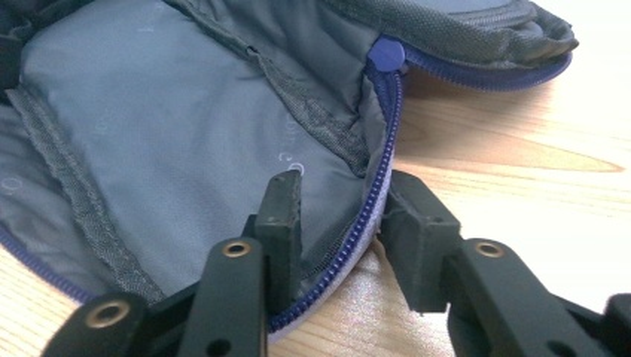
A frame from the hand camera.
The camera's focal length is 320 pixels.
**Question:** Depth to the blue zipper slider, please. Answer in cm.
**Answer:** 10.7cm

**Question:** Estimate the blue zipper slider's real width, not how big it looks in the image. Answer in cm.
**Answer:** 1.2cm

